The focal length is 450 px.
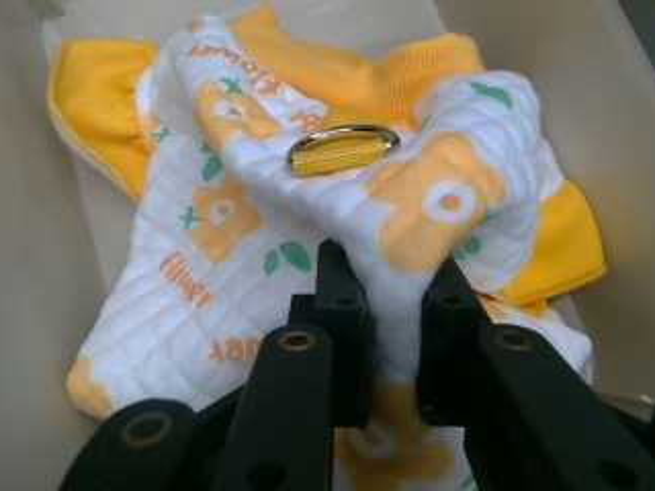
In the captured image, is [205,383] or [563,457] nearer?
[563,457]

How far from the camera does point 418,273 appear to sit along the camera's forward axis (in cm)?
8.3

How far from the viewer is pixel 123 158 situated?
167 mm

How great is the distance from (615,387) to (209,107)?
0.563 ft

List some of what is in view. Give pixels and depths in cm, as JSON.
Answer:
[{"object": "flowered garment", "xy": [236, 219], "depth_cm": 13.9}]

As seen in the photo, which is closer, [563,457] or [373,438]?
[563,457]

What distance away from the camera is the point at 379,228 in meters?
0.084

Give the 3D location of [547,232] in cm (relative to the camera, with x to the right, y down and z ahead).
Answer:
(7.5, -0.5, 15.0)

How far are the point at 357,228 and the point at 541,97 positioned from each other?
0.115 meters

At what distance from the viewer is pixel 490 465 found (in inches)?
2.73

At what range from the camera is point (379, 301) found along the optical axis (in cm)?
8.3

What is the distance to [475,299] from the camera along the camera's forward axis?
7.9 cm

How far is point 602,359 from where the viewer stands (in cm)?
16.8

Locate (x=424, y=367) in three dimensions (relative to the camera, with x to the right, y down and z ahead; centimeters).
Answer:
(1.8, 2.3, 8.3)

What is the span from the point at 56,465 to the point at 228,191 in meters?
0.086

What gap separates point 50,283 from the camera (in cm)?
13.7

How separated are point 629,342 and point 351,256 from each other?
124 millimetres

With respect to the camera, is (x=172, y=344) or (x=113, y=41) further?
(x=113, y=41)
